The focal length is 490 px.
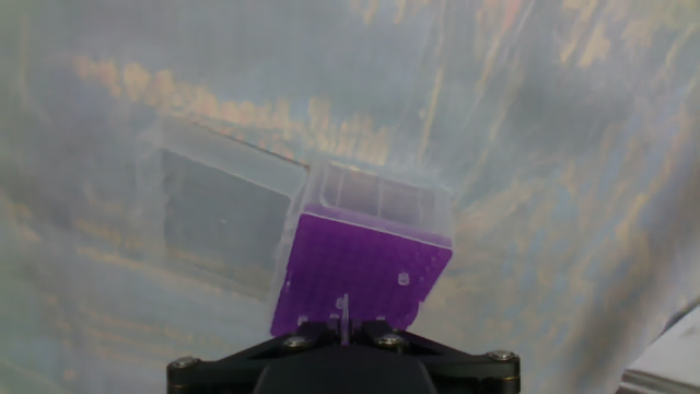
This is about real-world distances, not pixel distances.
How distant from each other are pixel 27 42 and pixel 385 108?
176 mm

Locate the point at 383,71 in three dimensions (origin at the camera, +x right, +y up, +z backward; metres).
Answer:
(0.014, 0.057, -0.232)

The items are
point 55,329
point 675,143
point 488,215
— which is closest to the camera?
point 675,143

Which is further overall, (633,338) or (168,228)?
(633,338)

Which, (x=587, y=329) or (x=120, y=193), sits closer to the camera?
(x=120, y=193)

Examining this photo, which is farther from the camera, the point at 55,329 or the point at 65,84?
the point at 55,329

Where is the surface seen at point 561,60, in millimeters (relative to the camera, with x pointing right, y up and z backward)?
(93, 58, -220)

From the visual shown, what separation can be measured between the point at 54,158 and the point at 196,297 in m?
0.143

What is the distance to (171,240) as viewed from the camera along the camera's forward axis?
0.331 m

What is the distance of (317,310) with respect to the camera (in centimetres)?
29.4

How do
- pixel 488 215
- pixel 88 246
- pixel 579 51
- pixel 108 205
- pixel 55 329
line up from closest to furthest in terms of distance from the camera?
1. pixel 579 51
2. pixel 488 215
3. pixel 108 205
4. pixel 88 246
5. pixel 55 329

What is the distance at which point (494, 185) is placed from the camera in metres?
0.274

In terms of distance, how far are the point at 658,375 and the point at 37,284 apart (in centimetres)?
49.2

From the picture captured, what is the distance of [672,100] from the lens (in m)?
0.228

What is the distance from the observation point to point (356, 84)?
0.782 feet

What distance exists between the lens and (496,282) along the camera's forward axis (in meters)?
0.334

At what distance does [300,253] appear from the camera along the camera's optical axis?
0.259 metres

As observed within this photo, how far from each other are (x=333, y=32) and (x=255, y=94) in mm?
53

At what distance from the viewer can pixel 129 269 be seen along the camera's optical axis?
0.359 m

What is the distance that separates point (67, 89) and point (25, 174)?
0.080 meters

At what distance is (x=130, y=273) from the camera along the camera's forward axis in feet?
1.186

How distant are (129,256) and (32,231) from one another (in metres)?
0.065

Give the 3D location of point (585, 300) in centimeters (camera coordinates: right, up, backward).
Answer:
(15.9, -7.4, -34.0)
